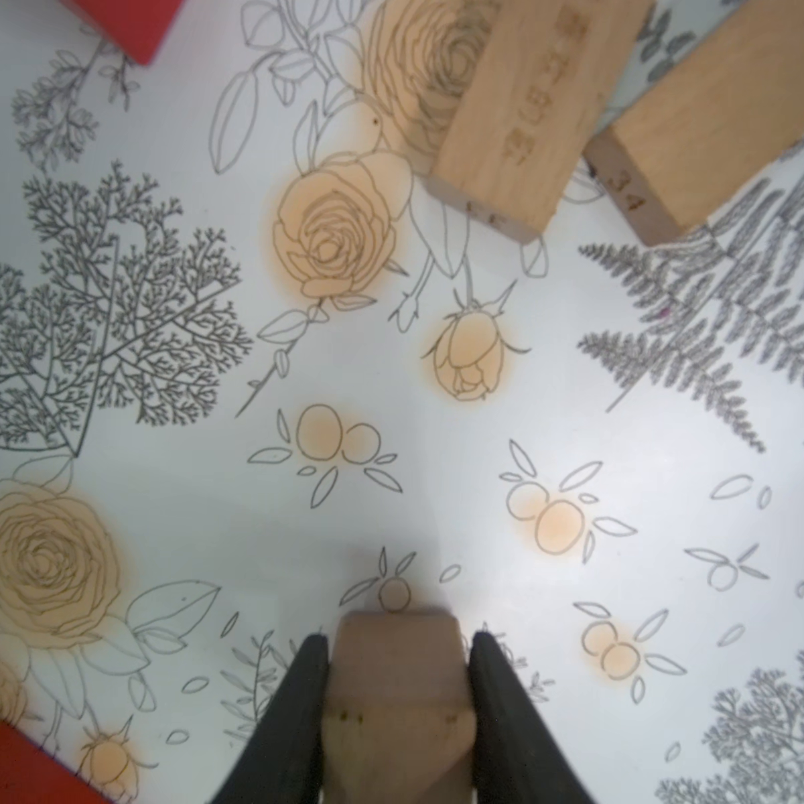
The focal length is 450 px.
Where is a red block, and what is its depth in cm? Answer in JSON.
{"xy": [3, 772], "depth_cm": 11.3}
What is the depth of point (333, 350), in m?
0.104
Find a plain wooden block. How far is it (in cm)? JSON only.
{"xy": [557, 48], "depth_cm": 8.2}
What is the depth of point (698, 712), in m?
0.115
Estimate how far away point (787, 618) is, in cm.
11.1
